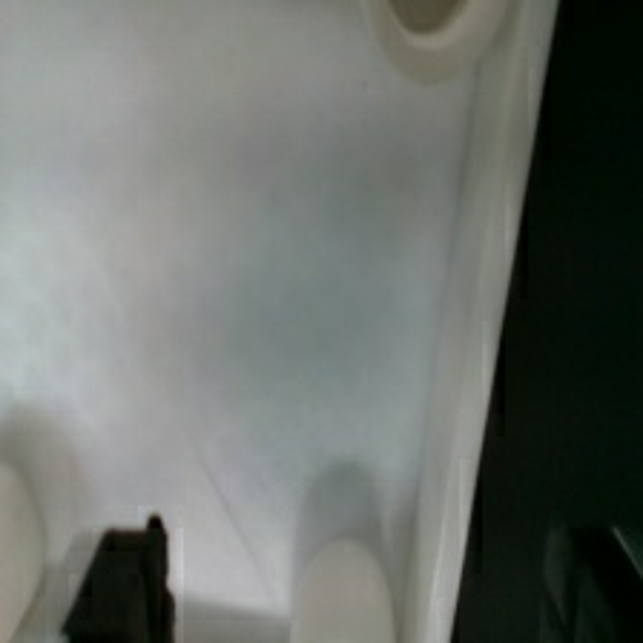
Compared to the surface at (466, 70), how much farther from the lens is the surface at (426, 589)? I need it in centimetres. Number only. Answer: 2.9
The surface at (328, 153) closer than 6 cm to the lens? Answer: No.
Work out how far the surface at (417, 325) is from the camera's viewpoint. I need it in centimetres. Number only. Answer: 13.8
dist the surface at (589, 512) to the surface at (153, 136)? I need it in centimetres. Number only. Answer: 15.2
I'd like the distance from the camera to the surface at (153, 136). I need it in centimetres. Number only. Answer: 12.8
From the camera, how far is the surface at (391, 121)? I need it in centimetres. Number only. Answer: 12.6
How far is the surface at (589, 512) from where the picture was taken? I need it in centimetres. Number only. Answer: 15.0
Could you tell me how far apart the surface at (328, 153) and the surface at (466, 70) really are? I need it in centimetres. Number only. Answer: 3.9
